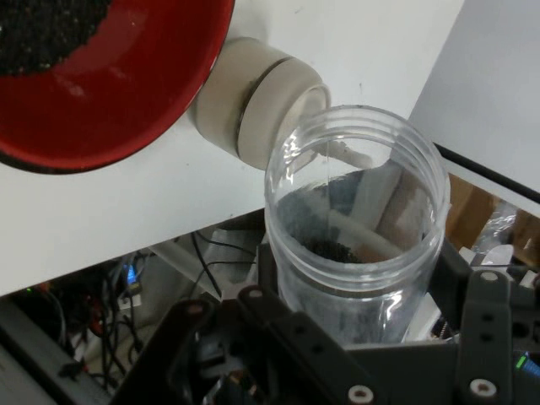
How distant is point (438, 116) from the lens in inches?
46.21

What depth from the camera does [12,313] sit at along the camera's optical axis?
2.104 ft

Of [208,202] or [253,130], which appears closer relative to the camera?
[253,130]

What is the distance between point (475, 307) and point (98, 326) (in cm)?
71.1

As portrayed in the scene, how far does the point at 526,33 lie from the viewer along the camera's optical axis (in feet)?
3.272

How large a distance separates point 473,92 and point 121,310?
0.839 metres

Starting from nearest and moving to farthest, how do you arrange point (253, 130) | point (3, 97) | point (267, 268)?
1. point (267, 268)
2. point (3, 97)
3. point (253, 130)

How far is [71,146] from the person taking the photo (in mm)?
236

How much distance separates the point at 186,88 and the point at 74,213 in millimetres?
123

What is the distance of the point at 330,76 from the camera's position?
536mm

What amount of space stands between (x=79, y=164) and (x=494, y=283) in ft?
0.588

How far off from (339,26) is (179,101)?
27.8cm

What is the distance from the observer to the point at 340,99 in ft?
1.918

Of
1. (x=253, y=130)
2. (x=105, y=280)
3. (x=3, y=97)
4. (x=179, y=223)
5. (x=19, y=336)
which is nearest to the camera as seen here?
(x=3, y=97)

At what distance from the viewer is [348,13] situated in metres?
0.501

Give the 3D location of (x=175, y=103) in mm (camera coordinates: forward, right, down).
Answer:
(272, -51, -53)

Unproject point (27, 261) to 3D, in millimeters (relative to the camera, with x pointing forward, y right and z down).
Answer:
(321, -151, 37)

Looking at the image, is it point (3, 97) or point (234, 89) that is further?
point (234, 89)

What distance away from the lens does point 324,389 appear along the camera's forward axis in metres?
0.095

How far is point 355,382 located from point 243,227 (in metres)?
1.631

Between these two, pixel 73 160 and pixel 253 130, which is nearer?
pixel 73 160

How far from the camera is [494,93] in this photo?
3.551 ft

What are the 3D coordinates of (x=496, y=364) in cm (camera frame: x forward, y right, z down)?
(10.2, 4.4, 3.2)
